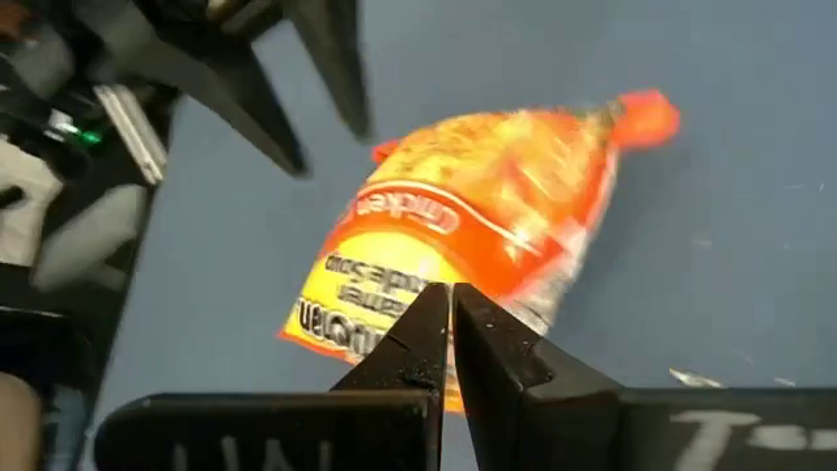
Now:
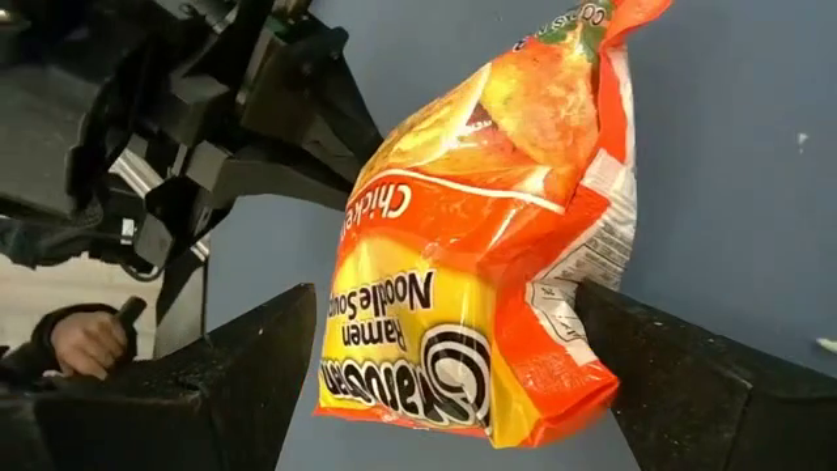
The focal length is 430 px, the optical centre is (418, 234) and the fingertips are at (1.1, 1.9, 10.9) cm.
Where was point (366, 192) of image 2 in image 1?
[406, 192]
